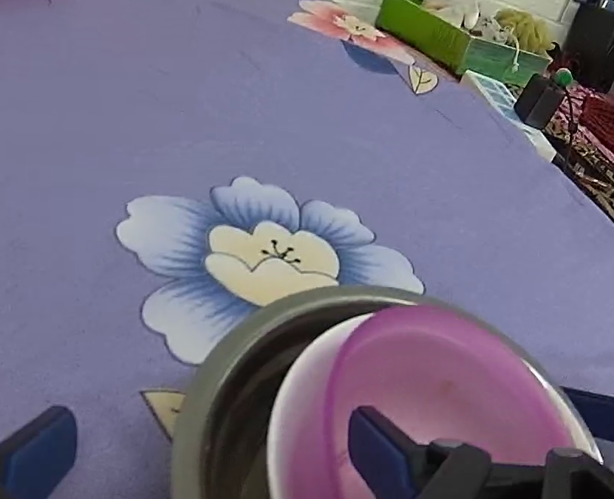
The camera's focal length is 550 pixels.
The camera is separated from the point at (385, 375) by 166 millimeters.
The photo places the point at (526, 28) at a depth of 894 millimeters.
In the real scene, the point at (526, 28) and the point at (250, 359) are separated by 957 millimeters, point to point.
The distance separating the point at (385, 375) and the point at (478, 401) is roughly 32 millimeters.
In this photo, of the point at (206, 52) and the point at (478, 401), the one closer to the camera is the point at (478, 401).
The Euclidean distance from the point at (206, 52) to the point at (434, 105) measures 199 millimeters.
